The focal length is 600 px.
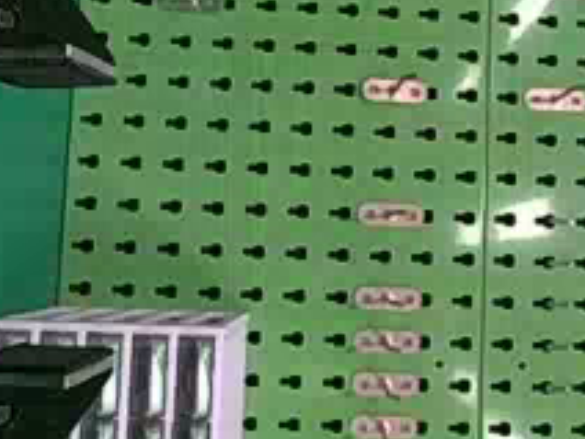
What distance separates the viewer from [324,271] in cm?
70.3

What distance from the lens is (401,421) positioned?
68.6cm

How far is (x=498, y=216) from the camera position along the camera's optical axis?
716 millimetres

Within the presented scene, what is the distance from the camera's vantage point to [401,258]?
2.287 ft

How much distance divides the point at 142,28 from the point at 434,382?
0.546 meters

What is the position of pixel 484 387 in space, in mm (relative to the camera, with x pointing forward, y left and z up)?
(682, -227, -199)

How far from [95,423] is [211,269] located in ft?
0.703

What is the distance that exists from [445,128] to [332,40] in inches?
6.84

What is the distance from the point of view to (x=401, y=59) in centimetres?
71.0

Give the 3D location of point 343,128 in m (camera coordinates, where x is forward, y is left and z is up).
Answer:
(0.732, -0.065, 0.112)

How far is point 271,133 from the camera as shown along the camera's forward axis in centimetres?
71.6

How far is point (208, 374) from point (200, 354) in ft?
0.062

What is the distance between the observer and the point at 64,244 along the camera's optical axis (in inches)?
28.62

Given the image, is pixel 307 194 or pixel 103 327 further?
pixel 307 194

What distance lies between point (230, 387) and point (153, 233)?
213 mm

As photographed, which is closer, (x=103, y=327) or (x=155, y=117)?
(x=103, y=327)

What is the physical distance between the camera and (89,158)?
738 millimetres

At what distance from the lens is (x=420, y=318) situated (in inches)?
27.23

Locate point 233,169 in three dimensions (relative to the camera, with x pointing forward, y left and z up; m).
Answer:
(0.717, 0.067, 0.059)

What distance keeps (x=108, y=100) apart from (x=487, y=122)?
1.483 ft
